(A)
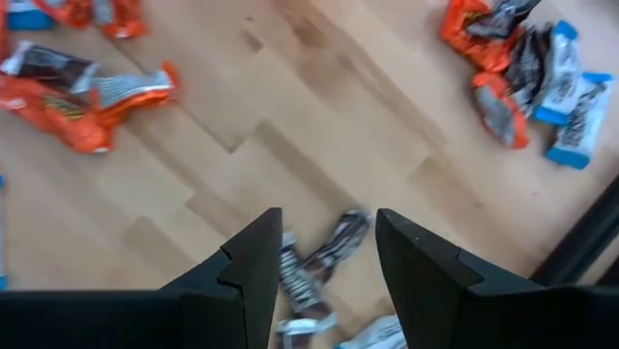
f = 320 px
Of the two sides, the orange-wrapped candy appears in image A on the right.
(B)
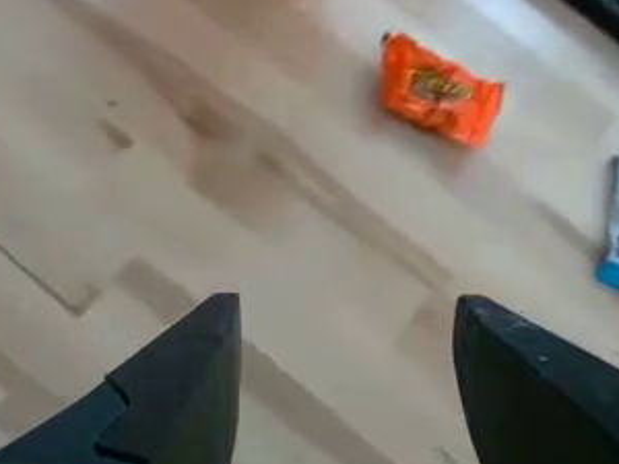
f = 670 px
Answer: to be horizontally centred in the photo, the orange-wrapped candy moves left.
